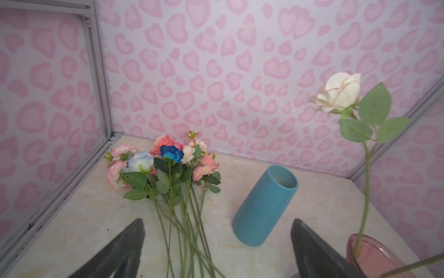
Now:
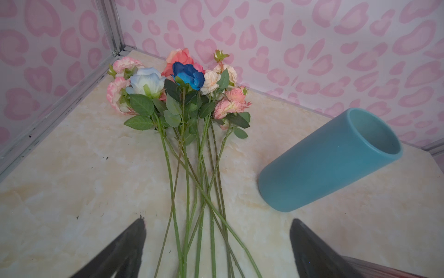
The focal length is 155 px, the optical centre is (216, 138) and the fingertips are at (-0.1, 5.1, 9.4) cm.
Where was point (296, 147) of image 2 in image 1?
[250, 194]
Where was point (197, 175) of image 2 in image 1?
[185, 229]
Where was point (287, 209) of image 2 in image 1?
[257, 243]
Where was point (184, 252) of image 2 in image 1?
out of view
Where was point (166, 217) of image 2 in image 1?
[163, 272]
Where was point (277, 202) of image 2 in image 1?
[249, 239]
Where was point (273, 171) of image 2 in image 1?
[242, 215]
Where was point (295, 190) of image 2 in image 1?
[255, 225]
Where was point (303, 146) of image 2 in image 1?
[252, 192]
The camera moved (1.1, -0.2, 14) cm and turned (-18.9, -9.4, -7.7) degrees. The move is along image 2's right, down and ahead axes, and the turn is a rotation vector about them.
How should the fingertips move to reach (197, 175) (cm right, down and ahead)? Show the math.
In image 1: (185, 229)
Lens distortion: small
Without the rotation = (185, 229) rotated by (18.9, 9.4, 7.7) degrees = (206, 166)
Parallax in x = 206 − 197 = 9 px, too small to triangulate
Depth ≈ 32.4 cm
Right of the camera ≈ -3.9 cm
Down from the camera ≈ 7.2 cm
Offset = (right, down, depth) − fingertips = (-3.9, 7.2, 32.4) − (-0.1, 5.1, 9.4) = (-3.8, 2.1, 23.0) cm
Between the fingers? no
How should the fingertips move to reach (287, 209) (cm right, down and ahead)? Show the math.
In image 1: (257, 243)
Lens distortion: small, but non-square pixels can throw off triangulation
Depth ≈ 30.6 cm
Right of the camera ≈ 14.1 cm
Down from the camera ≈ 12.9 cm
Offset = (right, down, depth) − fingertips = (14.1, 12.9, 30.6) − (-0.1, 5.1, 9.4) = (14.2, 7.8, 21.2) cm
Between the fingers? no
